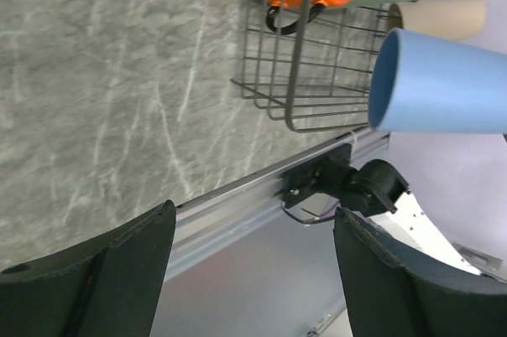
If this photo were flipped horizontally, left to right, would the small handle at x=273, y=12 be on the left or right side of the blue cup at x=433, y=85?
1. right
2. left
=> 1.
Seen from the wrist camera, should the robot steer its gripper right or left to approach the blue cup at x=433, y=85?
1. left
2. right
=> 2.
